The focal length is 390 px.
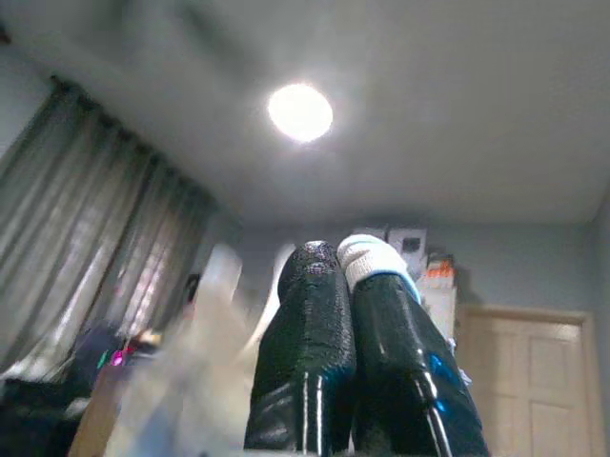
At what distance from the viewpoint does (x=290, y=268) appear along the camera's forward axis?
0.270ft

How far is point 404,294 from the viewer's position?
2.82 inches

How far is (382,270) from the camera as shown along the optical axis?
3.06 inches

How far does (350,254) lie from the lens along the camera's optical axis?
0.087 metres

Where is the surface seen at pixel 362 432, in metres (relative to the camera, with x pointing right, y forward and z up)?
(0.009, 0.064, -0.034)

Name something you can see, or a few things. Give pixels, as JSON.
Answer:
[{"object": "ceiling light", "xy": [300, 111]}]

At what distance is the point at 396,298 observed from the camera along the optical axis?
0.230 ft

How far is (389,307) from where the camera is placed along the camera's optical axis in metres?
0.068

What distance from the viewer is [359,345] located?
0.216 ft

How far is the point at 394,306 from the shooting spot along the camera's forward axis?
0.225 ft
